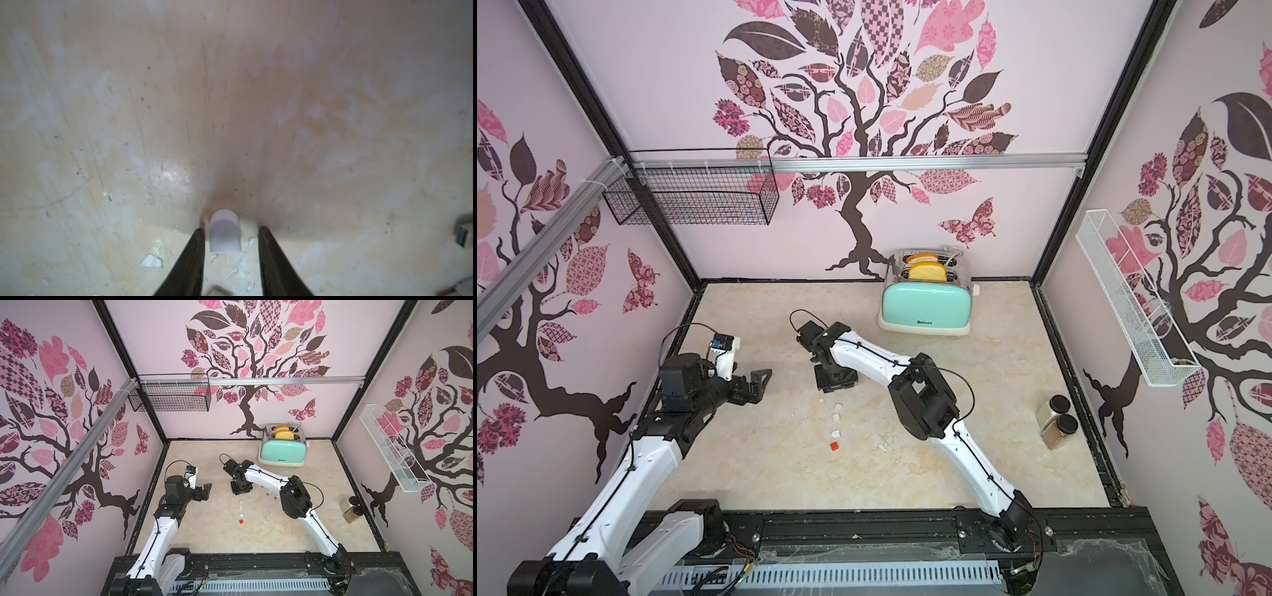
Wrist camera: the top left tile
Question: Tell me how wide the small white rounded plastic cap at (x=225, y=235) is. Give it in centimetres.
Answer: approximately 1.7 cm

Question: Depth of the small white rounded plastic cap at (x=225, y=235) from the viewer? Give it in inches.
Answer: approximately 3.4 in

